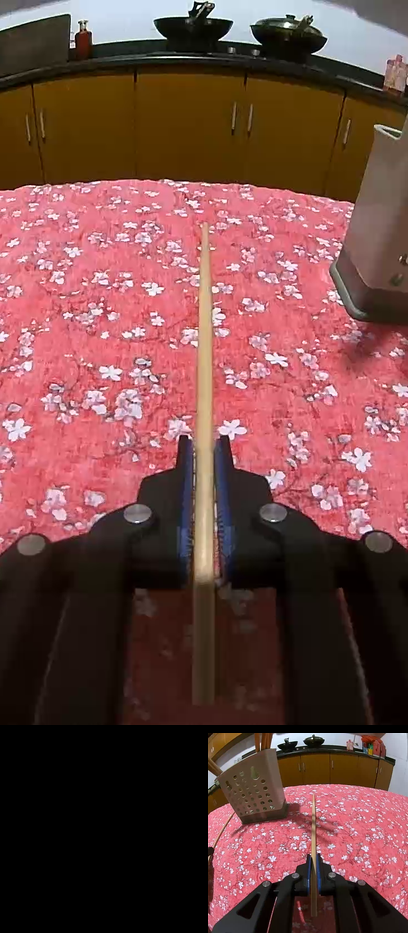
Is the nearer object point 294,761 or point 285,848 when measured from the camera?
point 285,848

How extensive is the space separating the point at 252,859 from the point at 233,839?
9.5 centimetres

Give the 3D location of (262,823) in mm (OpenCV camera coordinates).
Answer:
(-101, -20, 194)

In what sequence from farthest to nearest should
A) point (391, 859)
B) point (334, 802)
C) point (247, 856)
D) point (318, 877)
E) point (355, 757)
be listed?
point (355, 757) > point (334, 802) > point (247, 856) > point (391, 859) > point (318, 877)

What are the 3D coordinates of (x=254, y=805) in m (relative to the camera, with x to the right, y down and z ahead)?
(-0.111, -0.055, 0.169)

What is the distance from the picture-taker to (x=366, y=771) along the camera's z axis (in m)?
0.990

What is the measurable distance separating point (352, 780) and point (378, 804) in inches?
49.51

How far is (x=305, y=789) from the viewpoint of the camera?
0.282m

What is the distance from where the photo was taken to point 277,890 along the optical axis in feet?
0.203

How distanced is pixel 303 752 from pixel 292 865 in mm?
1281

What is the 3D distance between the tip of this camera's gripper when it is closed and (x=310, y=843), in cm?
2.8

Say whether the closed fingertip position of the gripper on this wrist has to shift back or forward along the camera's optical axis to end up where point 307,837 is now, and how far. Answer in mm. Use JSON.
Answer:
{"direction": "forward", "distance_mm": 28}

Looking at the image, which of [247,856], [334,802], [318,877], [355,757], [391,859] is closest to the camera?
[318,877]

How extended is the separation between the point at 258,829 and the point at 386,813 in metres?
0.312

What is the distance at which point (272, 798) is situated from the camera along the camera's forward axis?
16.1 cm

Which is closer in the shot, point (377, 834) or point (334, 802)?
point (377, 834)

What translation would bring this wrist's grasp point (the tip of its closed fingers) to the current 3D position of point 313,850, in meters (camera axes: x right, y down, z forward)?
(-0.001, -0.012, 0.002)

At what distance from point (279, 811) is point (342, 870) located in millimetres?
159

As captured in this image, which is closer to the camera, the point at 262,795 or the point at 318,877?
the point at 318,877

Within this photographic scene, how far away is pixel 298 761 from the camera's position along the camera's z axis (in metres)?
0.964

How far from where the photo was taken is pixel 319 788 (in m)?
0.275

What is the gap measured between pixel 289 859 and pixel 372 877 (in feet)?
0.403

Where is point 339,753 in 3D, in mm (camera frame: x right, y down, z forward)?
(390, -1032, 854)

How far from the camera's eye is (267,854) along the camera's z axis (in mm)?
142

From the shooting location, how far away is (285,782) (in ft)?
3.885

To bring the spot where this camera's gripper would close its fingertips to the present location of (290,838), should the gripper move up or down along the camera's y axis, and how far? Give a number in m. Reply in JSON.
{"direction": "up", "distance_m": 0.027}

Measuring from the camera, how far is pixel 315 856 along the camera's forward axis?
0.125m
